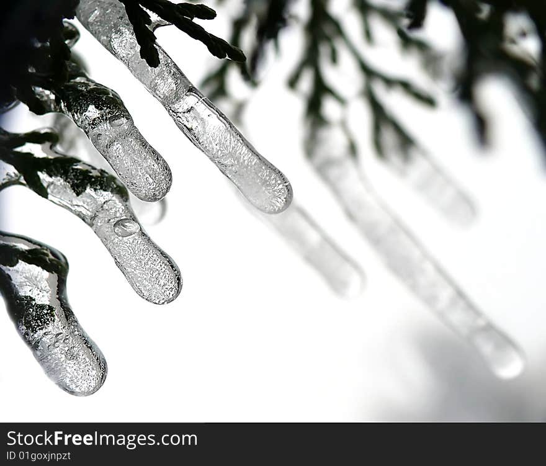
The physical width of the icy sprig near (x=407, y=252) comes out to 0.008 m.
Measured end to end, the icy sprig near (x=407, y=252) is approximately 0.070 m.
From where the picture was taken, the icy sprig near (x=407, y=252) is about 0.184 m away.
